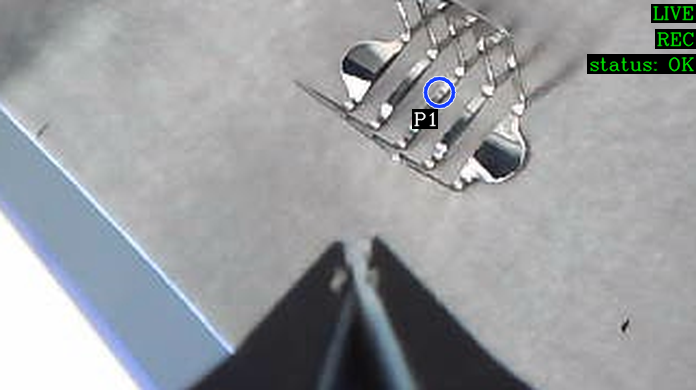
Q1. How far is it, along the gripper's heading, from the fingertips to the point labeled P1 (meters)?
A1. Close to 0.350 meters.

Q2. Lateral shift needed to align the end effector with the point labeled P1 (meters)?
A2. Estimate: 0.041 meters to the right.

